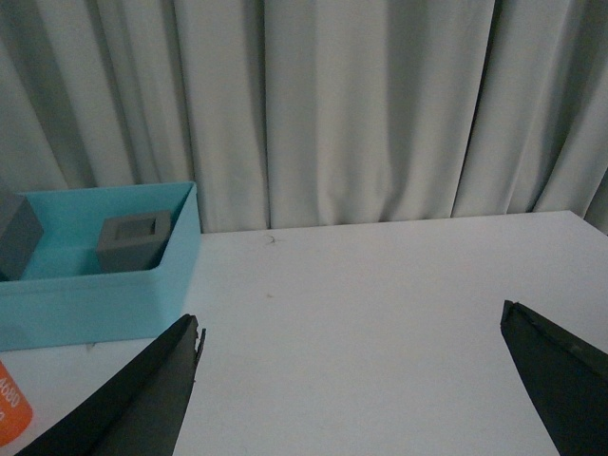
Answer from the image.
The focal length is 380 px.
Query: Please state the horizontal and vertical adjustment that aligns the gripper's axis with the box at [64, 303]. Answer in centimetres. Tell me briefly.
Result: You'd move 26.8 centimetres to the left and 19.9 centimetres down.
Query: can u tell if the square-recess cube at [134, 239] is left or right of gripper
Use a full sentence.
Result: Aligning the TCP with the square-recess cube at [134, 239] requires a shift to the left.
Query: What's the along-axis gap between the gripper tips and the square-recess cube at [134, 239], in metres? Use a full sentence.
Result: The approach depth from the fingertips to the square-recess cube at [134, 239] is about 0.336 metres.
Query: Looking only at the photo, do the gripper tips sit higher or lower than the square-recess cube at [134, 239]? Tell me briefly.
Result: The gripper tips are lower in the photo.
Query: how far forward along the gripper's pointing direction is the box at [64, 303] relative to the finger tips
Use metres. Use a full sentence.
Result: The axial distance from the jaws to the box at [64, 303] is 0.235 metres.
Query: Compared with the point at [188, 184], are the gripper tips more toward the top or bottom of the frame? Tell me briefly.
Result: The gripper tips are closer to the bottom edge than the point at [188, 184].
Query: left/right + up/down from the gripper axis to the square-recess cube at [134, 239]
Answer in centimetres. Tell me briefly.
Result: It's 22.7 centimetres to the left and 18.0 centimetres down.
